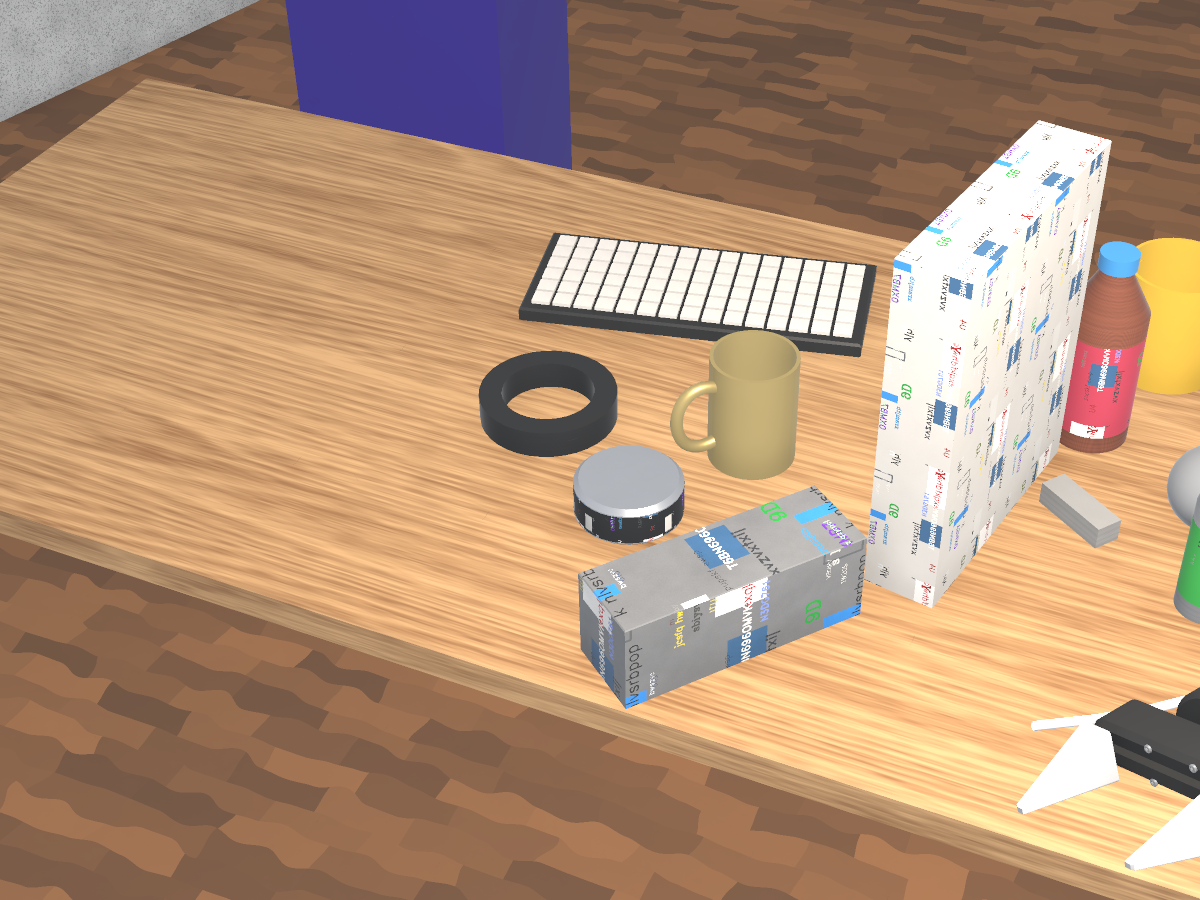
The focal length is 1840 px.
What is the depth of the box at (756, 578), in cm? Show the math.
Physical size ≈ 21.2 cm
Opposite edges: (581, 649), (864, 536)
Apparent size = √((864 - 581)² + (649 - 536)²) = 305 px
Depth = focal length · physical size / apparent size = 1840 · 21.2 / 305 = 127.9 cm
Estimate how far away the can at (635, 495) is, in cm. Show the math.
Physical size ≈ 8.3 cm
Opposite edges: (573, 495), (684, 495)
Apparent size = 684 - 573 = 111 px
Depth = focal length · physical size / apparent size = 1840 · 8.3 / 111 = 137.6 cm
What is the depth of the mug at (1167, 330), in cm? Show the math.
Physical size ≈ 13.0 cm
Opposite edges: (1167, 238), (1167, 393)
Apparent size = 393 - 238 = 155 px
Depth = focal length · physical size / apparent size = 1840 · 13.0 / 155 = 154.3 cm
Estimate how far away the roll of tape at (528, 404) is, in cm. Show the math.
Physical size ≈ 11.2 cm
Opposite edges: (479, 404), (617, 404)
Apparent size = 617 - 479 = 138 px
Depth = focal length · physical size / apparent size = 1840 · 11.2 / 138 = 149.3 cm
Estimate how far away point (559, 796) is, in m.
2.129
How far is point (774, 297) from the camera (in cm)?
161.3
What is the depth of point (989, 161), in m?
3.262
